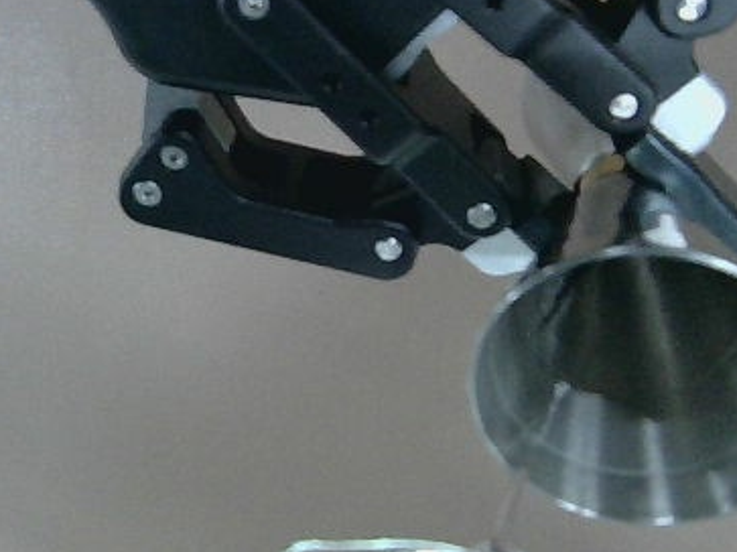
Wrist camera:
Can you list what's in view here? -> A black robot gripper, a shiny metal cup, a rim at the bottom edge, and a plain surface
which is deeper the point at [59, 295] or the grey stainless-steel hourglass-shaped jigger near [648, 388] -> point at [59, 295]
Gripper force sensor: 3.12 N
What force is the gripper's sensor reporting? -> 3.12 N
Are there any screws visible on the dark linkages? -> Yes, several silver ones
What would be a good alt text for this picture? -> A black robotic gripper holds a shiny metal cup above a plain greyish-brown surface.
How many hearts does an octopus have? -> An octopus has three hearts.
